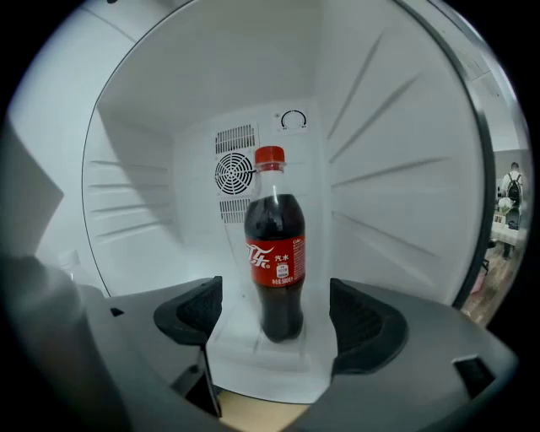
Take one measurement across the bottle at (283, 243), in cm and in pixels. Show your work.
Real size ≈ 5.3 cm
Endpoints: (247, 244), (304, 243)
Size in the image = √((304 − 247)² + (244 − 243)²) = 57 px
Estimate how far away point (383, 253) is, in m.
0.07
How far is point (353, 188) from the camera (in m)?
0.12
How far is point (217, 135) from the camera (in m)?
0.23
